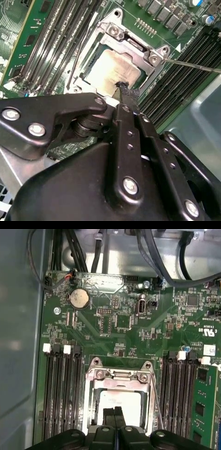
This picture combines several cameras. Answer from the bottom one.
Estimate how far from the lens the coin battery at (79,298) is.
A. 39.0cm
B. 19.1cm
B. 19.1cm
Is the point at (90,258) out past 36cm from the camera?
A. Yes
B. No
B. No
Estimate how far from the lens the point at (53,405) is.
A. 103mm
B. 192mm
B. 192mm
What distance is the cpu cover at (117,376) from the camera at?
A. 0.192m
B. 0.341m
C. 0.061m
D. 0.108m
A. 0.192m
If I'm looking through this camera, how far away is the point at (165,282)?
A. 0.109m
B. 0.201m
B. 0.201m
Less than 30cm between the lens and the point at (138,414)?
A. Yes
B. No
A. Yes
